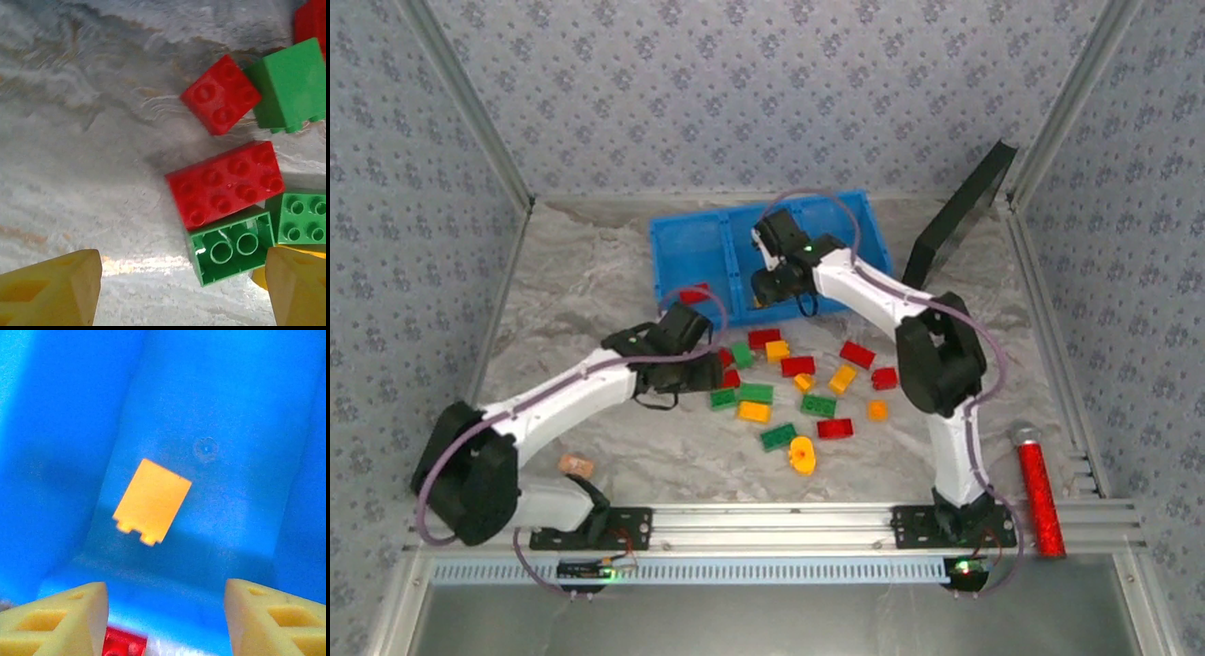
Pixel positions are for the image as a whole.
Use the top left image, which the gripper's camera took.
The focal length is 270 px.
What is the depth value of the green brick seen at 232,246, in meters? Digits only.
0.157
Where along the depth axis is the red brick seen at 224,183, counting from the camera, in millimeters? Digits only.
146
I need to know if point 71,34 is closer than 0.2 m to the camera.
Yes
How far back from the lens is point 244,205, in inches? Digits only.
5.8
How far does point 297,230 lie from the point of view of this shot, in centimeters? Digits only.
15.3
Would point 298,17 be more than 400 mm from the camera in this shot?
No
